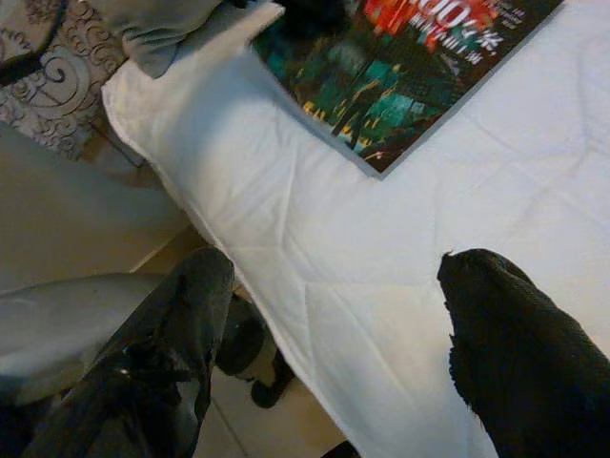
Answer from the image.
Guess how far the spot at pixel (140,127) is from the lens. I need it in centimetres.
Somewhere near 36.8 cm.
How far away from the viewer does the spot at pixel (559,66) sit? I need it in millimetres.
Roughly 249 mm.
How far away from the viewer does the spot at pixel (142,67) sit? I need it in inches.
Looks like 14.7 in.
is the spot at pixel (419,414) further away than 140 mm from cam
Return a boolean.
True
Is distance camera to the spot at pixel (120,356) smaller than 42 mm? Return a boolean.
False
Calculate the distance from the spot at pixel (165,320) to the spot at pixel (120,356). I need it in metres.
Roughly 0.010 m in a straight line.
